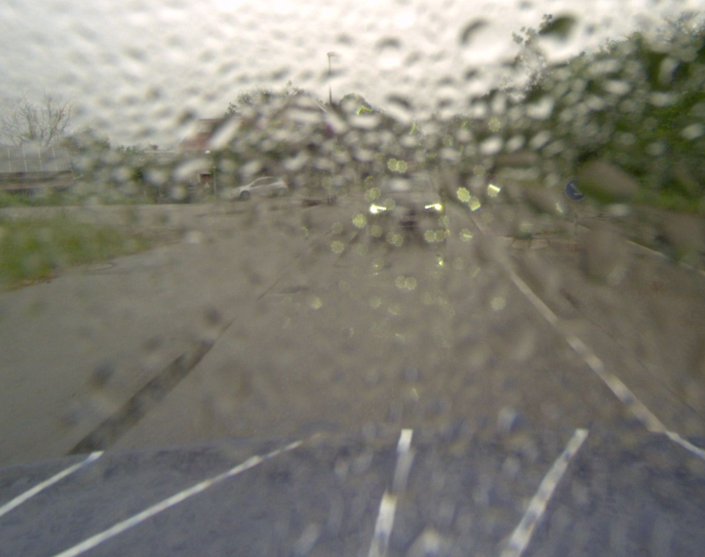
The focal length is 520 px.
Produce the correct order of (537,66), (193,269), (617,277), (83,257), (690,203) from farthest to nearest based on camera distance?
(537,66) → (690,203) → (83,257) → (193,269) → (617,277)

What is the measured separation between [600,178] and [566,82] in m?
6.71

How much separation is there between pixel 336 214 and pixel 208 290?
1158 cm

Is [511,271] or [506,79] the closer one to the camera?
[511,271]

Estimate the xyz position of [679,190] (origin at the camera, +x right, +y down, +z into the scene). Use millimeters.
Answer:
(11064, -2860, 16093)

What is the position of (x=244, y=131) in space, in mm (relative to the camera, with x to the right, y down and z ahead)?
(-8131, -11356, 39560)

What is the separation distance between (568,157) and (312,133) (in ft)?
67.9

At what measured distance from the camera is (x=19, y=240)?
402 inches

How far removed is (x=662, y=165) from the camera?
1695 centimetres

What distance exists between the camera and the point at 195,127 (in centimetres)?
4811

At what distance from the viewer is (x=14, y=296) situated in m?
7.53

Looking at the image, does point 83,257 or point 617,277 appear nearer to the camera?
point 617,277

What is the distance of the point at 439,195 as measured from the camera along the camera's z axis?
13352mm

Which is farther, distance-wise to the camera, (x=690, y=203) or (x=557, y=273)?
(x=690, y=203)

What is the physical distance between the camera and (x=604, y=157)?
24523mm

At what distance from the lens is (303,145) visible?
40798 mm

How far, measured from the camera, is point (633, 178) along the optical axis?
19.9 metres

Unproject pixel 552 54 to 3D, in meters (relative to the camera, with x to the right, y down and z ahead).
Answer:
(16.90, -18.43, 39.08)

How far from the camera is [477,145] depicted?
57.5m

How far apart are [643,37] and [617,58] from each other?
156 centimetres

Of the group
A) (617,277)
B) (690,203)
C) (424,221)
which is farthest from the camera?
(690,203)

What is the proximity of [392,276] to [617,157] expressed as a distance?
18135 millimetres

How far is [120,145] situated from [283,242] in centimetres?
2760
